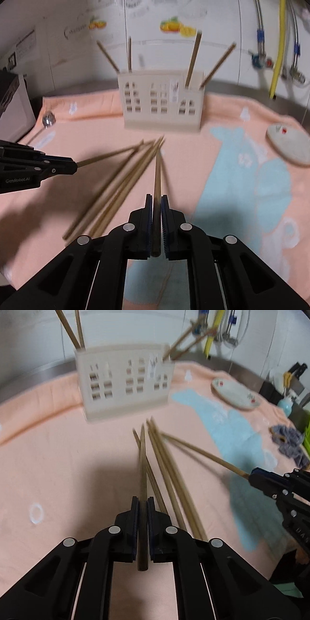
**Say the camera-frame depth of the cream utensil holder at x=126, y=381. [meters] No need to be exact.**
0.23m

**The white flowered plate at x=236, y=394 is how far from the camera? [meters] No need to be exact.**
0.44m

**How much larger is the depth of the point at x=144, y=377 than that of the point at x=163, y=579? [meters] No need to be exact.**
0.11m

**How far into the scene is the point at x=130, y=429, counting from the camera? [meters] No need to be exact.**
0.26m

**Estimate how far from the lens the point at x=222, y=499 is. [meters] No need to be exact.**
0.20m

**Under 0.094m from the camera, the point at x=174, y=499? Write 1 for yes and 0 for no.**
0

